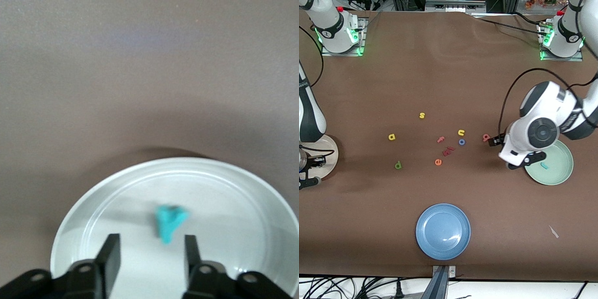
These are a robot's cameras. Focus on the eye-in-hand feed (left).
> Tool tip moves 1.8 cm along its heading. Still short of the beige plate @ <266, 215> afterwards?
Yes.
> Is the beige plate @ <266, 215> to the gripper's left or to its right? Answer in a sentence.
The beige plate @ <266, 215> is positioned to the gripper's right.
